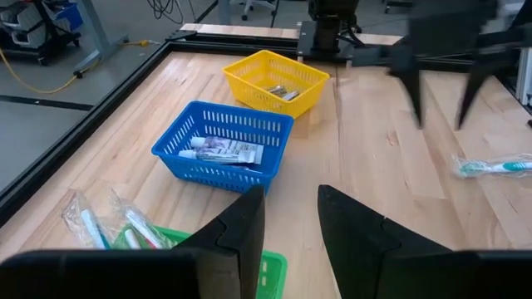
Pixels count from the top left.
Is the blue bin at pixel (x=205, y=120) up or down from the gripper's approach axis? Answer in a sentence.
It's down.
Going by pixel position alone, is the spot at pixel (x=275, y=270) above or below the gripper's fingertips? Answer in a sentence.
In the 2D image, the spot at pixel (x=275, y=270) is below the gripper's fingertips.
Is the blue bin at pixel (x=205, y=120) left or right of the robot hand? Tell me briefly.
Left, that's it.
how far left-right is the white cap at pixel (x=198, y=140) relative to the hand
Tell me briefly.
Something like 4.3in to the left.
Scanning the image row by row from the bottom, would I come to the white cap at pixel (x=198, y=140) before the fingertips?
No.
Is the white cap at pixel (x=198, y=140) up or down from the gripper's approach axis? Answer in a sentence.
Shift down.
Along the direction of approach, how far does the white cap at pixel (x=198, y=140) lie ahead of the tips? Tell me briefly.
Still 10.5in.
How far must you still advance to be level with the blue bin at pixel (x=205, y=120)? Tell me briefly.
11.6in forward.
